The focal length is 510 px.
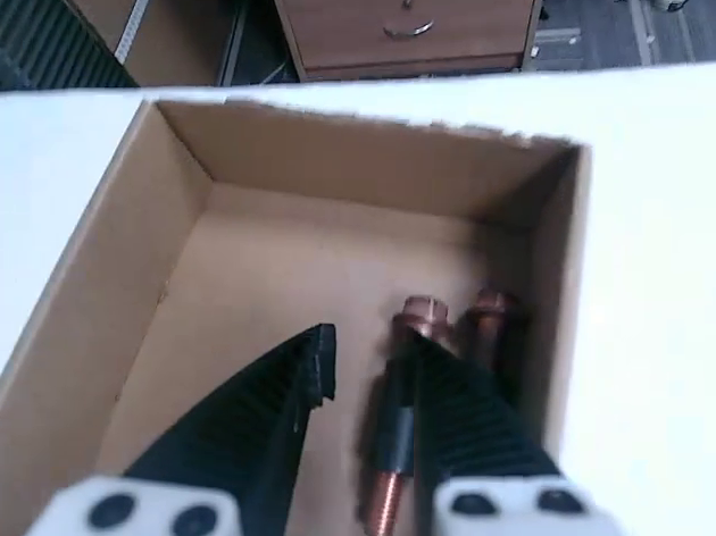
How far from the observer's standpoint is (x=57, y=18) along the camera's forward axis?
87.0 cm

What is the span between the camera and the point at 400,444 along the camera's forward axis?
0.516ft

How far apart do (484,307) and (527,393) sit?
1.25 inches

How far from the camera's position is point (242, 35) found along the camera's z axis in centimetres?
140.1

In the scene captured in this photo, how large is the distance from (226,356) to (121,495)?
121 millimetres

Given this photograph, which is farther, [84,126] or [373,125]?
[84,126]

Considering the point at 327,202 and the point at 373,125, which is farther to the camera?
the point at 327,202

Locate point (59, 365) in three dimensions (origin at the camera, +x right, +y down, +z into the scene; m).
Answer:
(-0.097, 0.032, 0.169)

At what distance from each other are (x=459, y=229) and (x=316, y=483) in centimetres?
10.6

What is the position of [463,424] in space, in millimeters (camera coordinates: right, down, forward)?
(20, 29, 95)

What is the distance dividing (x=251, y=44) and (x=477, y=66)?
2.022 ft

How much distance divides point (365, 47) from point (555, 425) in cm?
113.5

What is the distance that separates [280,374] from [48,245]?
0.570ft

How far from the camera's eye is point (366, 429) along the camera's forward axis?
17.5 cm

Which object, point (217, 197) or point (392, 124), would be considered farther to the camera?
point (217, 197)

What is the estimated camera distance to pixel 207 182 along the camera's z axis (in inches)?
8.96

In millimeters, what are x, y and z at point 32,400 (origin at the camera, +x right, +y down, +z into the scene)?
(-101, 41, 161)

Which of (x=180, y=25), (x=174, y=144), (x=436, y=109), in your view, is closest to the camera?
(x=174, y=144)

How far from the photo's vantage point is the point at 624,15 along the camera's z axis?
115.0cm

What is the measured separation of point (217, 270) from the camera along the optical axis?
0.212 metres

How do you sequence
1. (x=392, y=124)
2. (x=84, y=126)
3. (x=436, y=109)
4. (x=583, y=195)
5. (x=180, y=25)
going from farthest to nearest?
(x=180, y=25), (x=84, y=126), (x=436, y=109), (x=392, y=124), (x=583, y=195)

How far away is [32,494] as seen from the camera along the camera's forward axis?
6.49 inches

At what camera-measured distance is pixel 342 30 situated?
1.096 metres
